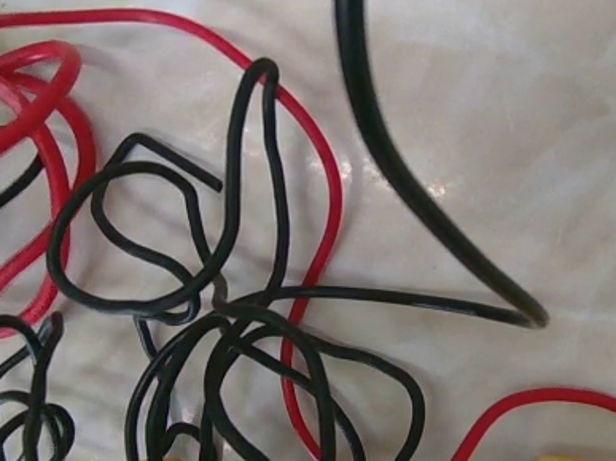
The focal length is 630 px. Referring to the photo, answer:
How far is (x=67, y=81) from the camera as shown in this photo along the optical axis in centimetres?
10.5

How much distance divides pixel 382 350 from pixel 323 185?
2.7 centimetres

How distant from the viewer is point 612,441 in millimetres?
85

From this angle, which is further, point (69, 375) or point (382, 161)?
point (69, 375)

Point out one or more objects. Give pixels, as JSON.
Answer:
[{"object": "black cable", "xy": [350, 24]}]

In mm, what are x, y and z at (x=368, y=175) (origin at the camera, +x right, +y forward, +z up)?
(9, 94, 8)

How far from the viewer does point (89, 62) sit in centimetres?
11.0

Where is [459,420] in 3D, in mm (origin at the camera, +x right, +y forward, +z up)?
(23, 93, -29)

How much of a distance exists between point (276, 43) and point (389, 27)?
0.058 feet

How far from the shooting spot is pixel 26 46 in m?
0.111

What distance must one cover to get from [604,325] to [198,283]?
0.195ft

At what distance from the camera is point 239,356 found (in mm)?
104

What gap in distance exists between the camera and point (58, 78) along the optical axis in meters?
0.105

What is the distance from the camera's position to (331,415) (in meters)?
0.086

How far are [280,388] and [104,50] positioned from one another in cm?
6.4

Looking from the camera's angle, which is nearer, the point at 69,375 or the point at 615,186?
the point at 615,186

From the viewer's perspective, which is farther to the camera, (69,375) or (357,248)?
(69,375)

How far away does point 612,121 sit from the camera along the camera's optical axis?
82 millimetres
